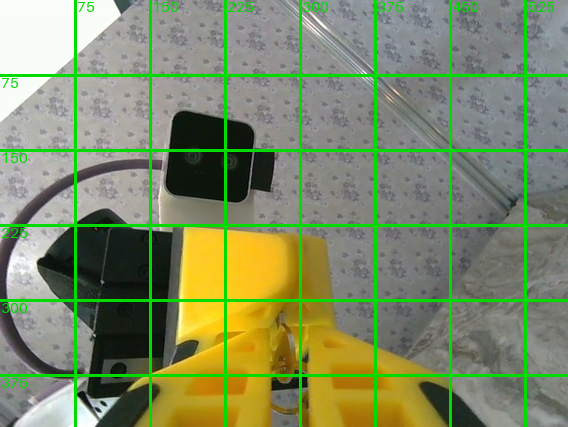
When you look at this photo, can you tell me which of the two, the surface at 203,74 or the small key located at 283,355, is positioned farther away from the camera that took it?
the surface at 203,74
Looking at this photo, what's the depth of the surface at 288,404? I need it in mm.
718 mm
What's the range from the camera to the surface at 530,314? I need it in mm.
510 mm
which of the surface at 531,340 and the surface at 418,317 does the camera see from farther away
the surface at 418,317
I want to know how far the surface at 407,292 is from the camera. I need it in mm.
774 mm
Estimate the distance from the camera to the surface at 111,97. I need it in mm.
730 mm
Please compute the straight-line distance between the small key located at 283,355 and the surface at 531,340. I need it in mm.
538 mm
